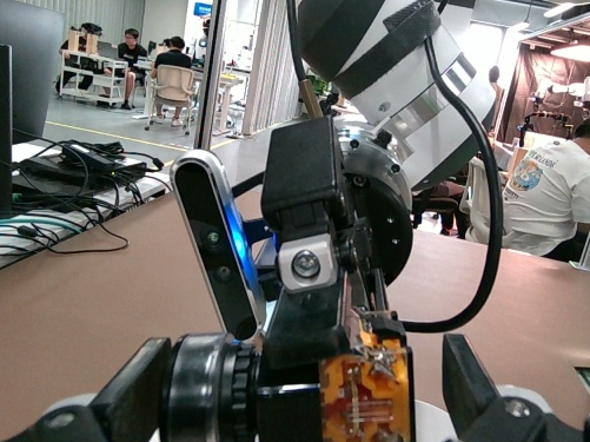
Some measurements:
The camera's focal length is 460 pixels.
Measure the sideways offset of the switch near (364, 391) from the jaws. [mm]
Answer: right by 18
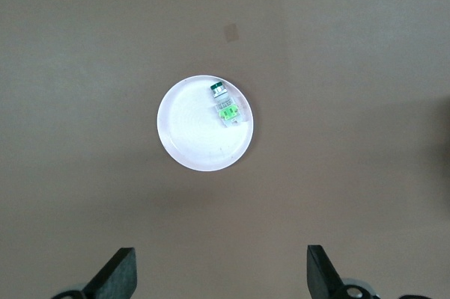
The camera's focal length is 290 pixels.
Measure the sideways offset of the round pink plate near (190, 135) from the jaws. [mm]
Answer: left by 92
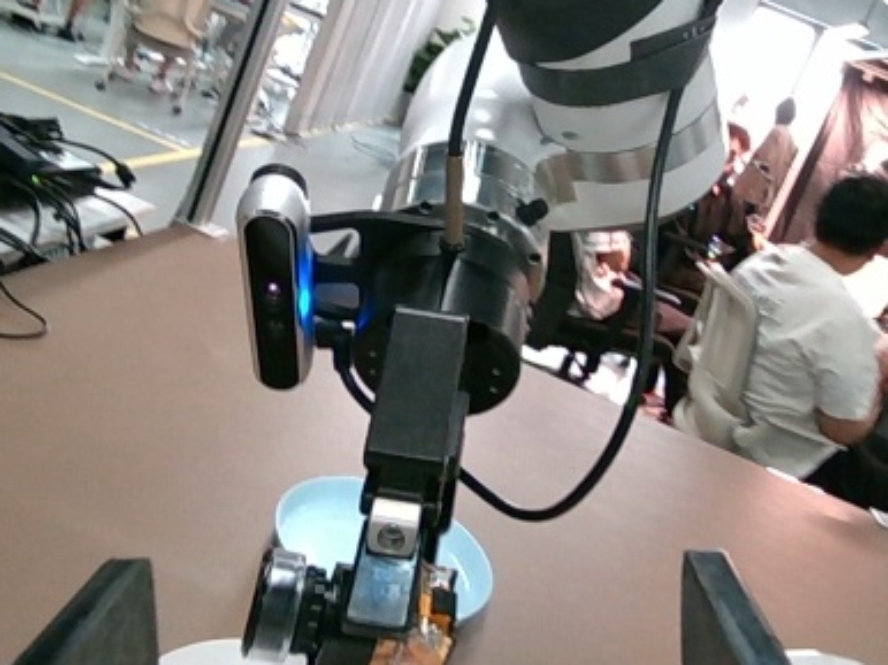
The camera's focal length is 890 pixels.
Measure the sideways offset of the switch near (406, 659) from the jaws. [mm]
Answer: left by 19
